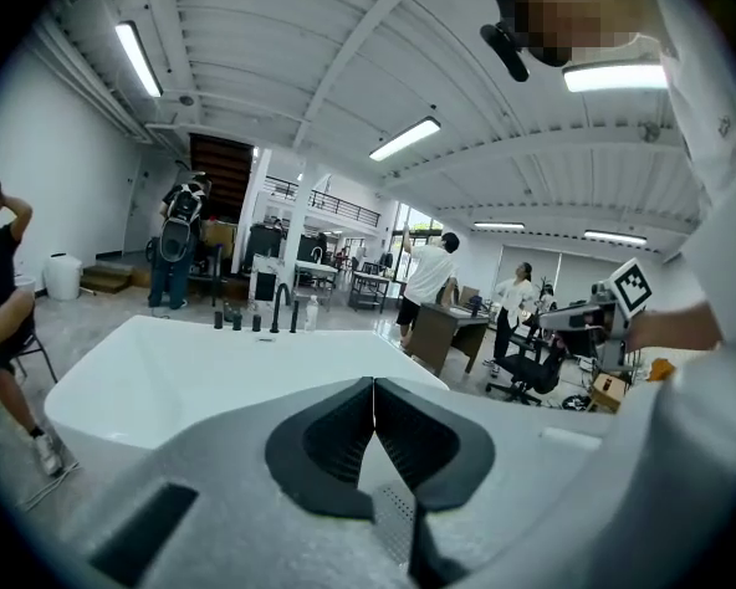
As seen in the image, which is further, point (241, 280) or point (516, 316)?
point (241, 280)

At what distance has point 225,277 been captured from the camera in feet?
8.75

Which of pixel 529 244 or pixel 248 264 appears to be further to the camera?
pixel 529 244

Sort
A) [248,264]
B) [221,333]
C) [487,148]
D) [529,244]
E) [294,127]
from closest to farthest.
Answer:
[221,333] → [487,148] → [294,127] → [248,264] → [529,244]

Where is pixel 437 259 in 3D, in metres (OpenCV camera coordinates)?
(0.742, -0.380, 1.917)

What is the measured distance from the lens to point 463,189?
10.228ft

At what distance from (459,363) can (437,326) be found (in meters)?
1.10

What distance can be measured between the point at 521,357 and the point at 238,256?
4113 mm

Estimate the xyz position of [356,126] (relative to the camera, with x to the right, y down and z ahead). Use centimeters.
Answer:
(-17.7, -231.7, 202.9)

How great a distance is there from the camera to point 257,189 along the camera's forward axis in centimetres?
335.2

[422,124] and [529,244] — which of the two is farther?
[529,244]

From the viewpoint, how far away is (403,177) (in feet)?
9.87

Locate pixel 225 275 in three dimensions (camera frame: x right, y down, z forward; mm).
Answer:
(-2436, -308, 2766)

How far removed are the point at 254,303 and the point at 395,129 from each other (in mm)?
3155

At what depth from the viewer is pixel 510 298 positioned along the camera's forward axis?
2.15m

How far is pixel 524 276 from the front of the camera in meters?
2.07

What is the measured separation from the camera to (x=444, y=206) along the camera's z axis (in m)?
4.31

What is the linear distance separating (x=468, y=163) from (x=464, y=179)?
2.878ft

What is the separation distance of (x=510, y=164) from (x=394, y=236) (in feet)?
13.83

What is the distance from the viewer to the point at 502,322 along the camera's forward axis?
220.5 centimetres

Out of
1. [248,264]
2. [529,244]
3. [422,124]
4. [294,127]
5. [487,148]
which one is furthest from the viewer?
[529,244]

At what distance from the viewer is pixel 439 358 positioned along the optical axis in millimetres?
1693

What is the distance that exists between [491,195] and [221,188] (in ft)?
18.25
